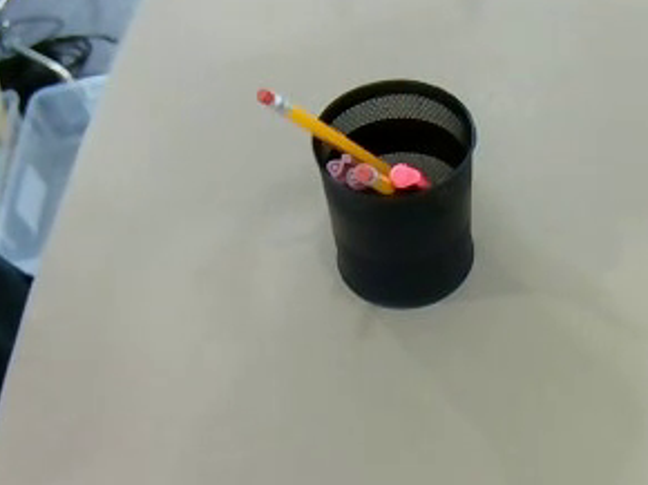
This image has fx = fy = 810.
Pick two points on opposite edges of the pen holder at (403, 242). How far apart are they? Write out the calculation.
True size ≈ 12.6 cm
Edge pixels: (394, 81), (394, 307)
Size in pixels = 307 - 81 = 226 px
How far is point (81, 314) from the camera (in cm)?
47.0
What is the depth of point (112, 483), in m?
0.42
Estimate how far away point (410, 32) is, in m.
0.58
